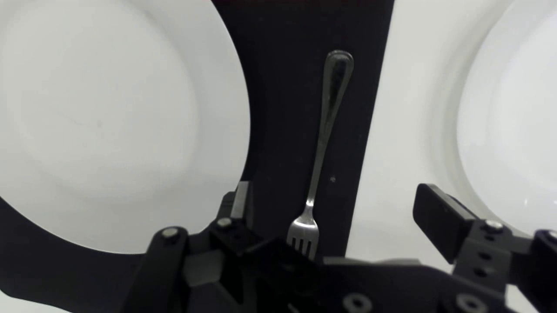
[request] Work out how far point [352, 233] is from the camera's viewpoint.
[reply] approximately 24.5 cm
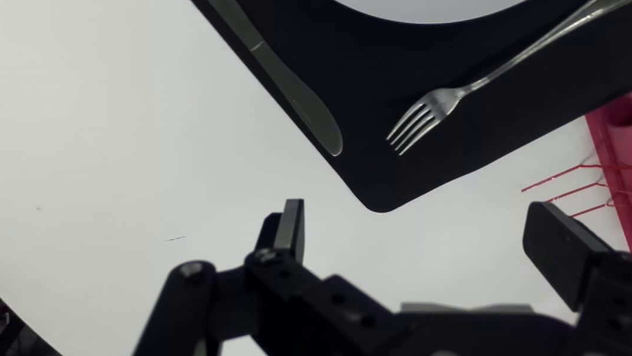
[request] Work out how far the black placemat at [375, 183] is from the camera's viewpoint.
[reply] approximately 34.1 cm
